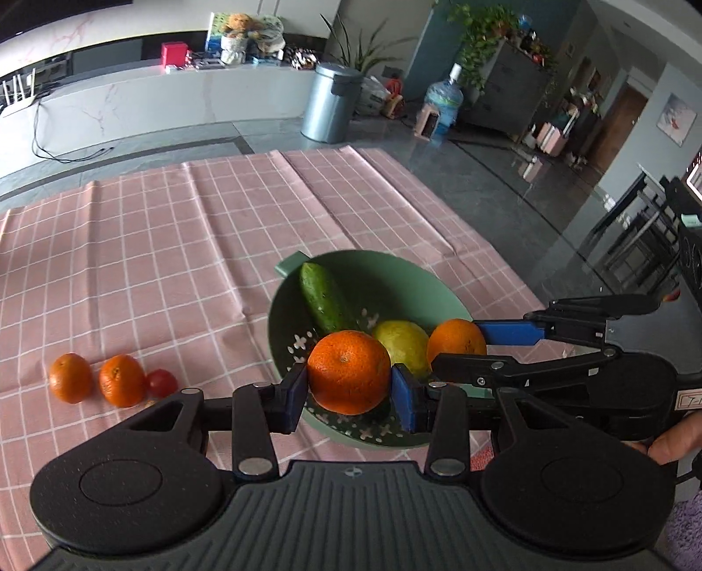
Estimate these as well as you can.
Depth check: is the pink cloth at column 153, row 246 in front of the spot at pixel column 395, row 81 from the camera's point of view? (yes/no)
Yes
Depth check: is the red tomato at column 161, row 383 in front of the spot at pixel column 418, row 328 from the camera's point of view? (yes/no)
Yes
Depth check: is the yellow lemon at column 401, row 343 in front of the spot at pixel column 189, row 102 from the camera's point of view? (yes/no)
Yes
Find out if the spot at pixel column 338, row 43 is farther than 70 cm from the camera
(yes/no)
Yes
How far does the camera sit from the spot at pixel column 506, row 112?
259.5 cm.
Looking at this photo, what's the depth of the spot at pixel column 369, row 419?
Close to 28.1 cm.
